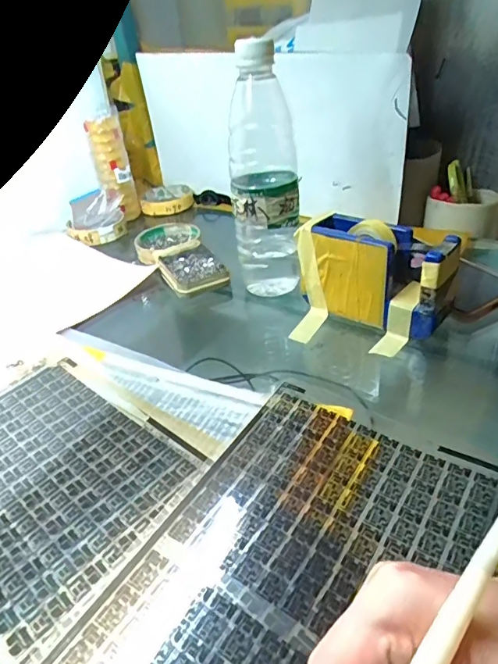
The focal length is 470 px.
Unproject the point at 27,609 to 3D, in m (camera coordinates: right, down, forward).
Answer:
(-0.113, 0.142, 0.242)

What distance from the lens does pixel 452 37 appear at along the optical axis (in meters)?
0.614

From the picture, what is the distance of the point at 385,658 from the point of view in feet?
0.550

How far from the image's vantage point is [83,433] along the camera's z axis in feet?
1.128

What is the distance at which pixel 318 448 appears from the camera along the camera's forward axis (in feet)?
1.010

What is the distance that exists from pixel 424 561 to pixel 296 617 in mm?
74

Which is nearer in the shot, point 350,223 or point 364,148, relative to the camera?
point 350,223

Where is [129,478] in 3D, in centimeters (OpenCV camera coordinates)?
(-7.7, 9.4, 30.5)

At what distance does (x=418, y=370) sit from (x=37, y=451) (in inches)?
12.47

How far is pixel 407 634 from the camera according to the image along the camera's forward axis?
0.169 metres

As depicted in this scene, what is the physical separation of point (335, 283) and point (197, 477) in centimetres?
22.1

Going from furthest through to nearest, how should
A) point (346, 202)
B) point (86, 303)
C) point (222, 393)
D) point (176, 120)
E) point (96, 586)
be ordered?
point (176, 120)
point (346, 202)
point (86, 303)
point (222, 393)
point (96, 586)

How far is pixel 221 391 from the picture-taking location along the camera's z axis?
36.9 centimetres

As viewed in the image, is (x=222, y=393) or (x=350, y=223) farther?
(x=350, y=223)

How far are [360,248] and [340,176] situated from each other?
0.264 meters

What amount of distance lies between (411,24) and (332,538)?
0.570 meters

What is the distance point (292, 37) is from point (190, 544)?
0.663 m

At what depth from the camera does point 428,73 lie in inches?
28.10

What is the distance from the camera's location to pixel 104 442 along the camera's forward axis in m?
0.334

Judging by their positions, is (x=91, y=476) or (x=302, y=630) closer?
(x=302, y=630)

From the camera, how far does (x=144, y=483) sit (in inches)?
11.82

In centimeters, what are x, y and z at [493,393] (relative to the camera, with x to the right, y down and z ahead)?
(30.1, 7.5, 58.2)

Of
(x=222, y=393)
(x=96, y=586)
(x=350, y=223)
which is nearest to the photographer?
(x=96, y=586)
